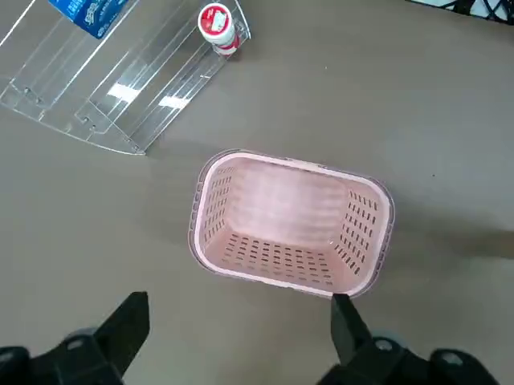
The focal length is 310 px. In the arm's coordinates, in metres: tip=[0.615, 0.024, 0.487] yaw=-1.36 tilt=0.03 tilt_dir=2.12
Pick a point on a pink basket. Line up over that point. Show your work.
Pink basket: pixel (288, 276)
Going straight down, the gripper lands at: (264, 189)
Error right in the picture ≈ 0.044 m
Error up in the picture ≈ -0.130 m
Picture right, in the arm's axes = (cos(yaw), sin(yaw)) = (cos(-1.36), sin(-1.36)) = (0.209, -0.978)
Picture up, in the arm's axes = (-sin(yaw), cos(yaw)) = (0.978, 0.209)
Move = error right × picture right + error up × picture up = 0.044 × (0.209, -0.978) + (-0.130) × (0.978, 0.209) = (-0.118, -0.070) m
Target = tip + move = (0.615, 0.024) + (-0.118, -0.070) = (0.497, -0.046) m
Distance to move = √((-0.118)² + (-0.070)²) = 0.137 m
Already lined up (within 0.02 m)? 0.137 ≥ 0.02, so no
